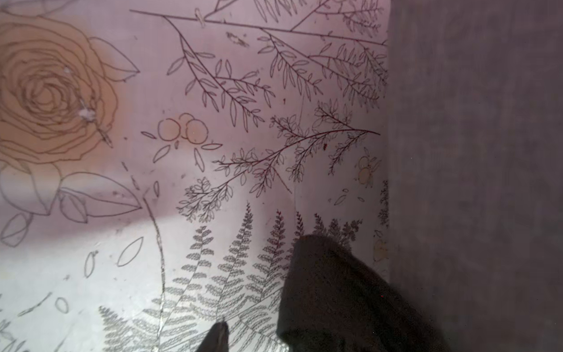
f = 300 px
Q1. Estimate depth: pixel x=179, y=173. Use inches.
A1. 4.6 in

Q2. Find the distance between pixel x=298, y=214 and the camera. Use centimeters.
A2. 15.4 cm

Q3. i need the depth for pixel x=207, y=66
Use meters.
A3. 0.113 m

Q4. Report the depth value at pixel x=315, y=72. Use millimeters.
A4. 139 mm

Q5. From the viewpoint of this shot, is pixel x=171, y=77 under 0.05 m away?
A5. no

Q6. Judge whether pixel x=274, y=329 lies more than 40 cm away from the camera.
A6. no

